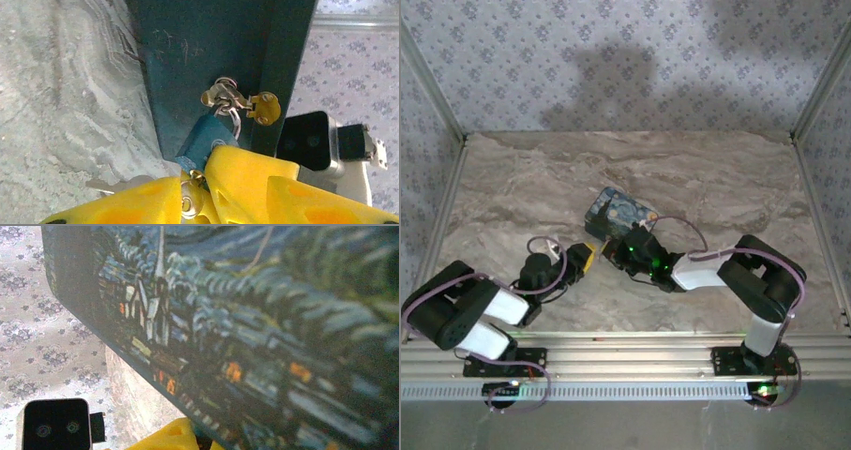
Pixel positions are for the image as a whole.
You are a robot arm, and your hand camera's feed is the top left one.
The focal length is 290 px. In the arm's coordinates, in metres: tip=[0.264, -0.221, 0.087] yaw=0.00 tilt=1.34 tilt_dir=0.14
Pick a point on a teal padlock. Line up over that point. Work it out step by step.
Teal padlock: pixel (203, 141)
Spot straight below the gripper: (40, 160)
Error right in the image ≈ 0.026 m
Error up in the image ≈ 0.002 m
Image right, in the arm's axes = (cos(yaw), sin(yaw)) = (cos(0.00), sin(0.00)) = (1.000, 0.000)
Image up, in the arm's axes = (-sin(yaw), cos(yaw)) = (0.000, 1.000)
Move = error right × image right + error up × image up = 0.026 × (1.000, 0.000) + 0.002 × (0.000, 1.000) = (0.026, 0.002) m
New position = tip + move = (0.264, -0.221) + (0.026, 0.002) = (0.290, -0.219) m
Distance to move = √(0.026² + 0.002²) = 0.026 m
Lined up already (within 0.02 m)? 0.026 ≥ 0.02, so no
